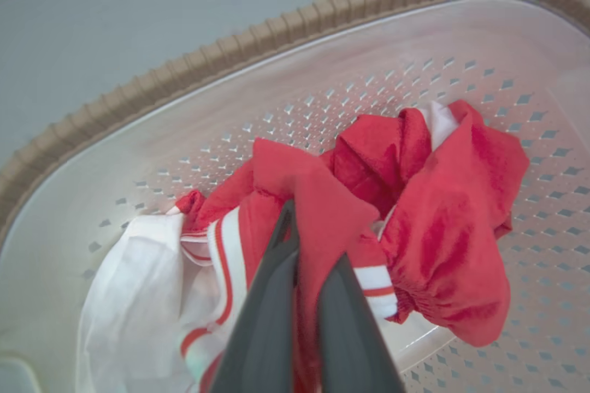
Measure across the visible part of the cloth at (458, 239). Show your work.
Actual size ≈ 13.9 cm
Opposite edges: (404, 110), (498, 334)
Apparent size = √((498 − 404)² + (334 − 110)²) = 243 px
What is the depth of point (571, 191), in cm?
15.3
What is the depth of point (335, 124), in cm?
17.9
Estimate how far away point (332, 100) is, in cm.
15.4
